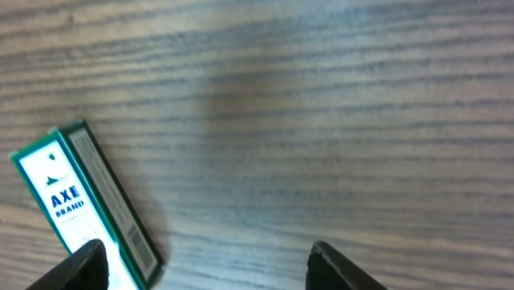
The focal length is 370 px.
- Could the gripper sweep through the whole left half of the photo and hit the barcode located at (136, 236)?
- Yes.
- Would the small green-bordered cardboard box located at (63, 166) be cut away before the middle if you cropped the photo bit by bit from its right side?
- No.
